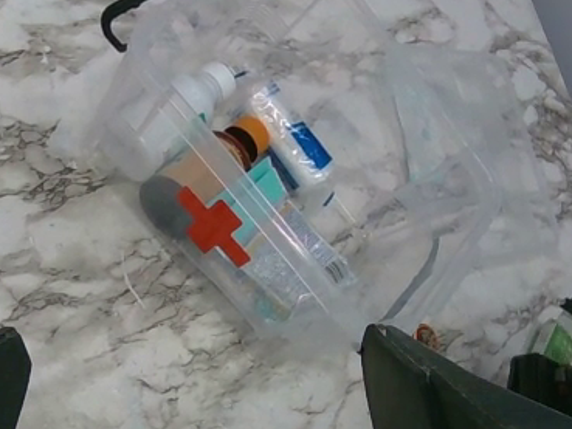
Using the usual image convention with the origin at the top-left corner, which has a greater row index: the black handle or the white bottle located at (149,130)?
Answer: The white bottle.
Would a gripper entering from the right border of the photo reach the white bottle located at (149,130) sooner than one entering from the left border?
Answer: No.
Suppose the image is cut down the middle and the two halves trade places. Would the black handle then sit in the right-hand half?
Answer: Yes.
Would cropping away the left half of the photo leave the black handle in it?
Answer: No.
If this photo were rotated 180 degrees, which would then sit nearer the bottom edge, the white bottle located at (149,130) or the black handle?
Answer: The black handle.
